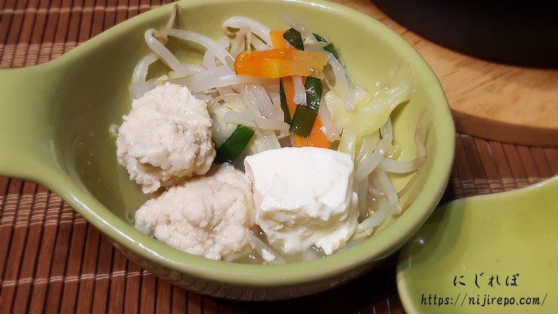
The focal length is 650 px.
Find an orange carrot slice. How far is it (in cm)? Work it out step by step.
Location: (280, 63)
Edge pixels: (234, 63), (326, 63)
Apparent size = 326 - 234 = 92 px
Real size ≈ 3.6 cm
Depth = focal length * real size / apparent size = 650 * 3.6 / 92 = 25.4 cm
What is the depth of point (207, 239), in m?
0.23
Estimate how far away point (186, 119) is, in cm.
24.2
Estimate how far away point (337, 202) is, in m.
0.22
